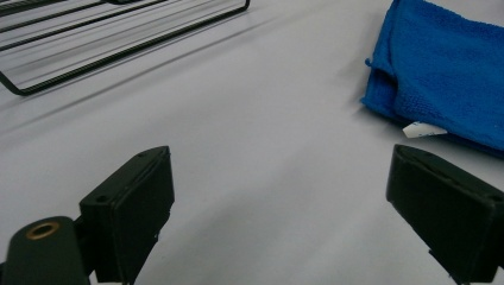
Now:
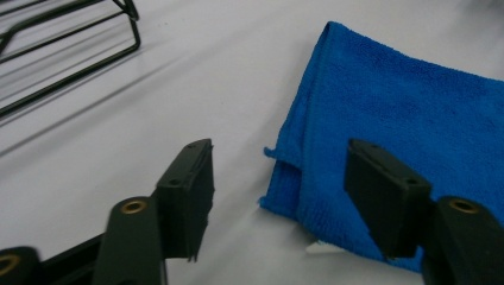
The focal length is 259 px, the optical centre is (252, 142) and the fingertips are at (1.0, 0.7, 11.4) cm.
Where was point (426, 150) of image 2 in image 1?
[492, 80]
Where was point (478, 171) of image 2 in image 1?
out of view
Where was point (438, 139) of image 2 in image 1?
[502, 74]
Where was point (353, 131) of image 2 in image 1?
[428, 64]
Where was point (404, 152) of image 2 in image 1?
[473, 80]
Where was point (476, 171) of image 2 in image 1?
out of view
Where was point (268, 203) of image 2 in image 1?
[367, 101]
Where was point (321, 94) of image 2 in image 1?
[399, 38]
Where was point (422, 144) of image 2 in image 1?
[488, 76]
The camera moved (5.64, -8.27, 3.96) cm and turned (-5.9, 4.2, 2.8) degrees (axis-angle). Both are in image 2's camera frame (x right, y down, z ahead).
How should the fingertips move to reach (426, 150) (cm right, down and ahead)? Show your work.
In image 1: (492, 80)
Lens distortion: small
Without the rotation = (492, 80) rotated by (5.9, -4.2, -2.8) degrees = (462, 45)
Shift in y = 45 - 150 = -105 px
Pixels from centre = 45 - 142 = -97 px
Depth = (focal length * move down - pixels from centre * move ahead) / shift = (259 * (-8.27) - (-97) * 3.96) / (-105) = (-2141.93 - (-384.12)) / (-105) = -1757.81 / (-105) = 16.7 cm
Right of the camera = (x - centre x) * depth / focal length = (426 - 252) * 16.7 / 259 = 11.2 cm
Down from the camera = (y - centre y) * depth / focal length = (150 - 142) * 16.7 / 259 = 0.5 cm
From the fingertips = (right, down, depth) - fingertips = (11.2, 0.5, 16.7) - (1.0, 0.7, 11.4) = (10.2, -0.2, 5.3) cm
Would closing now pinch that exact spot? no
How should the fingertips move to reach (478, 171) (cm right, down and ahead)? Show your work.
In image 1: out of view, so can't triangulate
Depth ≈ 16.2 cm
Right of the camera ≈ 14.3 cm
Down from the camera ≈ 1.8 cm
From the fingertips = (right, down, depth) - fingertips = (14.3, 1.8, 16.2) - (1.0, 0.7, 11.4) = (13.3, 1.1, 4.8) cm
Would closing now pinch that exact spot? no
